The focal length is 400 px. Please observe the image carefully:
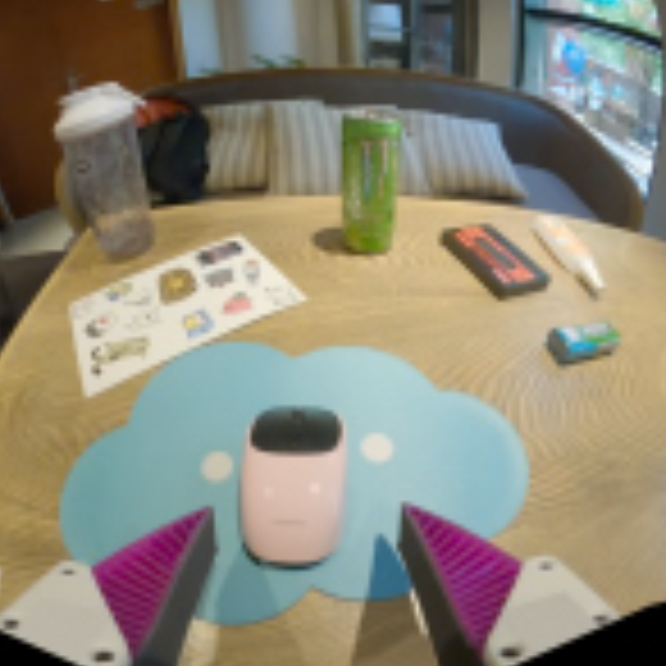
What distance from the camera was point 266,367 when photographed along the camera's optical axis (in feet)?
1.013

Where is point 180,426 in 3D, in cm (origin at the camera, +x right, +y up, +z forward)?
(-10.9, -6.6, 26.6)

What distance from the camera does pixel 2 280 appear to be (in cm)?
55.7

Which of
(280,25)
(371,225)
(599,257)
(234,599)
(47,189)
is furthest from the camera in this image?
(47,189)

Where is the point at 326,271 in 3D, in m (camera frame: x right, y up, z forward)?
(-0.006, 0.063, 0.406)

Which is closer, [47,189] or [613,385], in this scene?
[613,385]

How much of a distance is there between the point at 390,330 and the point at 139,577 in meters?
0.284

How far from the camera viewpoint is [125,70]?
204.7 cm

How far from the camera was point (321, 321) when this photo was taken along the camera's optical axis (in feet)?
1.149

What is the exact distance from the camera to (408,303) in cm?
36.9

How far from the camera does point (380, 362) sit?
312 millimetres

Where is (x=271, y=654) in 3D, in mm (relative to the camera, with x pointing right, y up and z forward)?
(-29, -170, 158)

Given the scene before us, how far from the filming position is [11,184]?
2.252m

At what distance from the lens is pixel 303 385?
0.968 ft

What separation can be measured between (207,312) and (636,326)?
0.471 metres

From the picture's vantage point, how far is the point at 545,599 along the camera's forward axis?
71mm

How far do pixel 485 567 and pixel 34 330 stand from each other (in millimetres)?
452

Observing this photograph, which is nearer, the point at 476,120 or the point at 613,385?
the point at 613,385

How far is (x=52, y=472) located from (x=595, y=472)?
0.408 m

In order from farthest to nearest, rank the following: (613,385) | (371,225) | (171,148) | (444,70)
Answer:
(444,70)
(171,148)
(371,225)
(613,385)

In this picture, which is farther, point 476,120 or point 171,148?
point 476,120

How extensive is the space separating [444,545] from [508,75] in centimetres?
251.8

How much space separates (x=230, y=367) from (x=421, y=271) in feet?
0.726
